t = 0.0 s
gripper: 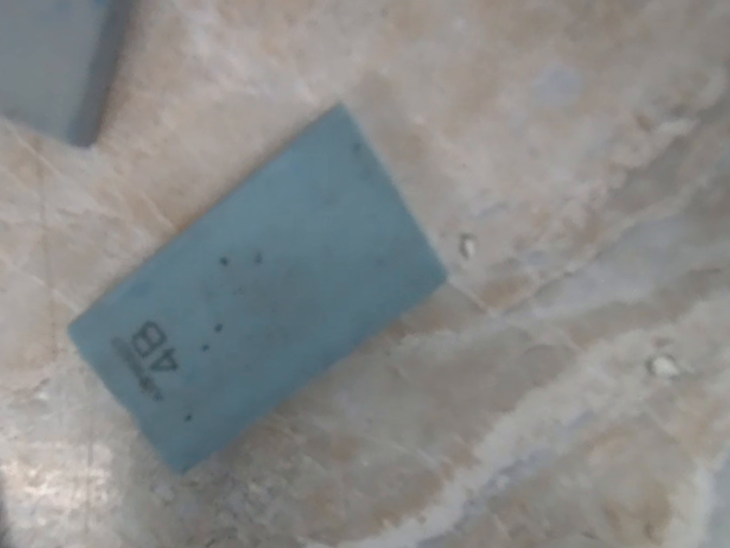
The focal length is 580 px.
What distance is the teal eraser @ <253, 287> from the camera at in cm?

7 cm.

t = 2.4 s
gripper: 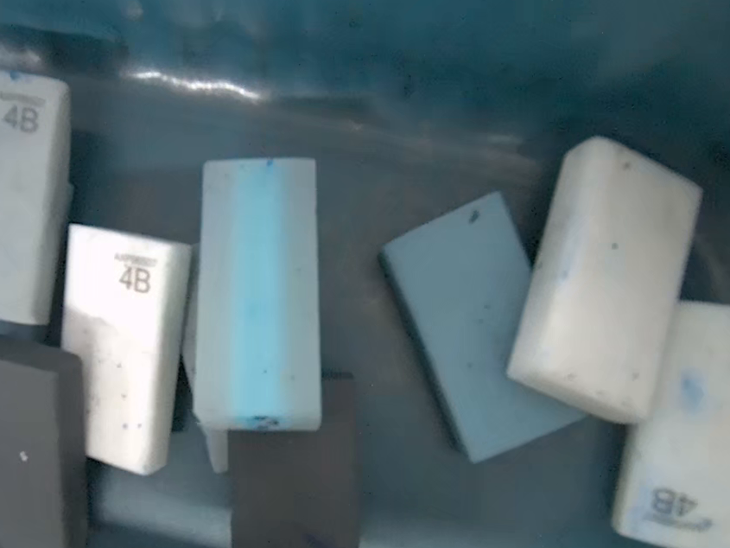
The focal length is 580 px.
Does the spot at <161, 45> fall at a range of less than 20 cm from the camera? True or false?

True.

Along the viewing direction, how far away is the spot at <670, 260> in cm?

12 cm.

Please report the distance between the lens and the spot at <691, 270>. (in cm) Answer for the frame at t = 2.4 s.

13 cm.

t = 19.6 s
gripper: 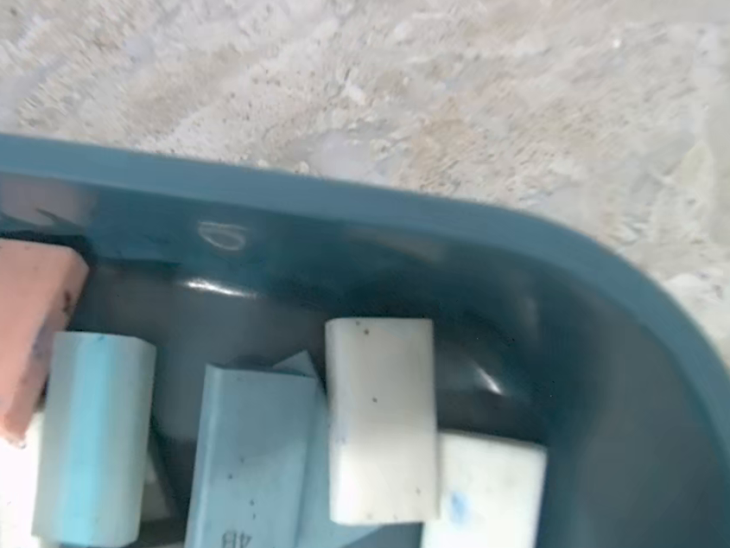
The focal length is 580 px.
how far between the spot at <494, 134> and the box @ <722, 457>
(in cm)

9 cm.

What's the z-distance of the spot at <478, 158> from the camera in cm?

16 cm.

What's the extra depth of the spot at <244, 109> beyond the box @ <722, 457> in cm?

6 cm.

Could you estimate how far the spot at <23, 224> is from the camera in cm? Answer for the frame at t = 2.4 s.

10 cm.

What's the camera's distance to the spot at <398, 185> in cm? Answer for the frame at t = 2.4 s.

13 cm.

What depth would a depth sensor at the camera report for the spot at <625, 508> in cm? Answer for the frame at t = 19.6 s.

11 cm.

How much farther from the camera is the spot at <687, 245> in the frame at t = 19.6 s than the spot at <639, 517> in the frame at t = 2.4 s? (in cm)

4 cm.

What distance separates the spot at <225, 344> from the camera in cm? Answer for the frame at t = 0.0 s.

7 cm.

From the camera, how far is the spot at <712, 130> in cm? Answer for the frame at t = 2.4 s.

12 cm.

